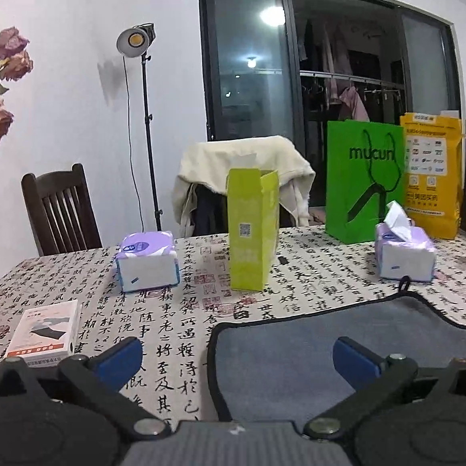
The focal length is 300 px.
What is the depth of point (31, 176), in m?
0.70
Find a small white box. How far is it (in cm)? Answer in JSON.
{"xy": [43, 331], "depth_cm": 33.0}
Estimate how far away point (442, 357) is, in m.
0.26
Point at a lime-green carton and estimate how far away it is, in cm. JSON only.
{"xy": [252, 231], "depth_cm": 42.4}
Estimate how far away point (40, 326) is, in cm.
34.1
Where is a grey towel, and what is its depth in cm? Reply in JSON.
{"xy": [300, 359], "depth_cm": 29.5}
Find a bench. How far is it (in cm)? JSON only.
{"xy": [180, 319], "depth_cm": 39.6}
